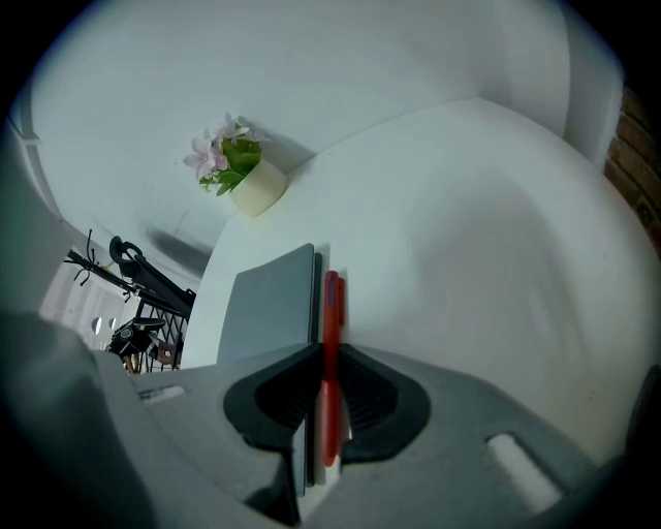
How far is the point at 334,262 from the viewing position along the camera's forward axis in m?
0.154

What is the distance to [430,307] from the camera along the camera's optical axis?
0.094 m

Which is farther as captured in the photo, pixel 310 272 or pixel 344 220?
pixel 344 220

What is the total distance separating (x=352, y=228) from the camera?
0.531 feet

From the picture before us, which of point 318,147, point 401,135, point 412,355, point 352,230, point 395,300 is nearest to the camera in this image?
point 412,355

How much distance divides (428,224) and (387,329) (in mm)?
92

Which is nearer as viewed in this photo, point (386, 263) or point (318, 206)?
point (386, 263)

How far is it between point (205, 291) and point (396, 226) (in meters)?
0.439

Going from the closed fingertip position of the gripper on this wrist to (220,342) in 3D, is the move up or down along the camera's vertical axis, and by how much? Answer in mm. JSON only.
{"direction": "down", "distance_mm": 52}

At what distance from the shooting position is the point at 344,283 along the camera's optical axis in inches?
5.40

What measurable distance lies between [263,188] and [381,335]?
0.326m

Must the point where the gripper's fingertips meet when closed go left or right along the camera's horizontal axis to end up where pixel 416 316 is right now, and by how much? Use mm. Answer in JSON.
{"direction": "right", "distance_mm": 65}

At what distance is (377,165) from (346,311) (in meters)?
0.196

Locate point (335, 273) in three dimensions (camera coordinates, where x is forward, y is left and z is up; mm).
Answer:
(134, -4, -8)

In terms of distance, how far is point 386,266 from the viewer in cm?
12.4

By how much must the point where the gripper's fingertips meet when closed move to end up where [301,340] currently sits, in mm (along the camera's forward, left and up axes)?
(15, 18, -11)

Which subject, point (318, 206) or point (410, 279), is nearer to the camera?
point (410, 279)

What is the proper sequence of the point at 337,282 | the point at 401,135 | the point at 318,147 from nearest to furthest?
the point at 337,282
the point at 401,135
the point at 318,147

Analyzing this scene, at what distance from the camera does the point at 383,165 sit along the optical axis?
0.610ft

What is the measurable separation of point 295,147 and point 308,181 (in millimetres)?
133

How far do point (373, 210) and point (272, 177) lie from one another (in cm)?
24.6

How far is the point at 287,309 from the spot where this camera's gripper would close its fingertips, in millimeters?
47

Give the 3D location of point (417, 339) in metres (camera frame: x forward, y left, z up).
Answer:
(0.089, -0.057, -0.049)

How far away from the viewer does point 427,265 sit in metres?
0.107

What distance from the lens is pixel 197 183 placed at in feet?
1.234

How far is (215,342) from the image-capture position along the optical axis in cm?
20.9

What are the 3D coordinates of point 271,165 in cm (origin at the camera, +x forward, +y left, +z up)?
(29.4, 12.9, 21.2)
